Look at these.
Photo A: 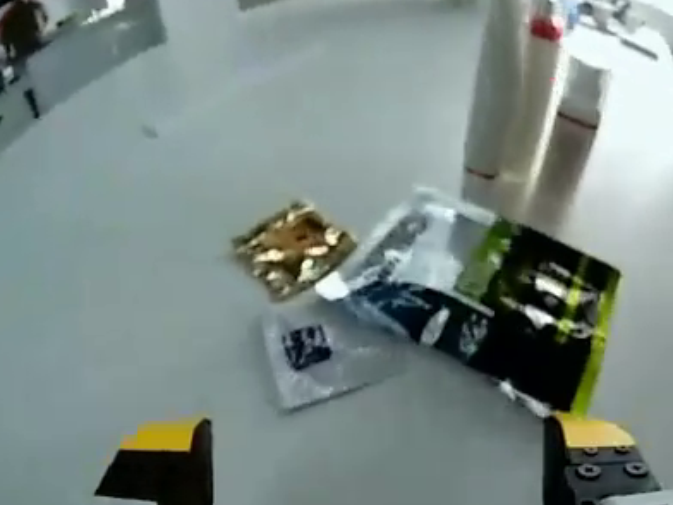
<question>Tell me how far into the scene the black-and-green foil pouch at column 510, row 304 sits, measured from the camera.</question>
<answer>188 millimetres</answer>
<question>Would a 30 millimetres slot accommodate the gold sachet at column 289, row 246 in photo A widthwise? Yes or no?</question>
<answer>no</answer>
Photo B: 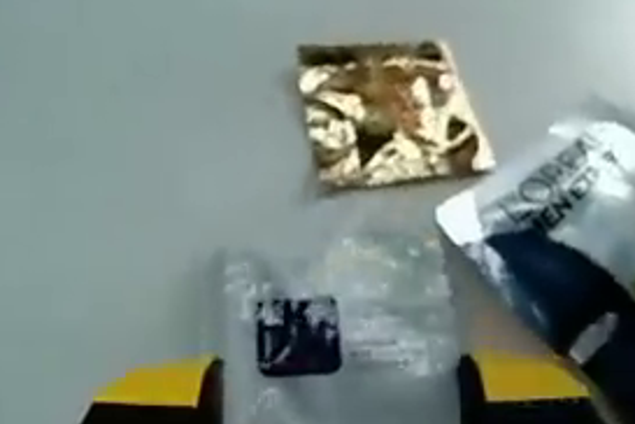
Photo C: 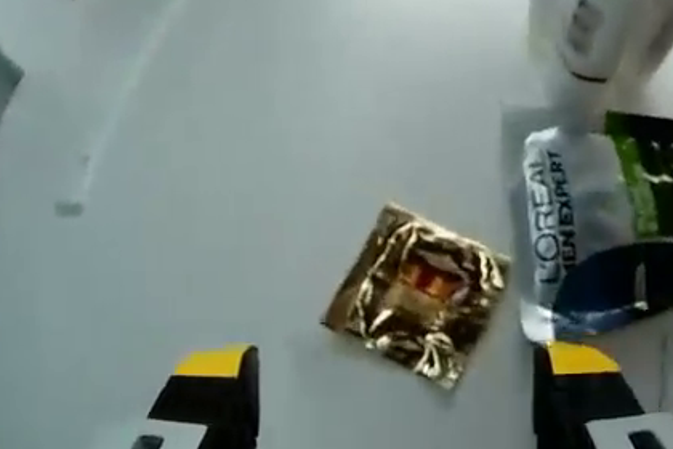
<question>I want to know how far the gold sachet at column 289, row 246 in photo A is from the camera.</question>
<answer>229 millimetres</answer>
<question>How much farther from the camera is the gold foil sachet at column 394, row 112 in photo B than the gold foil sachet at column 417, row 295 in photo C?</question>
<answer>38 millimetres</answer>
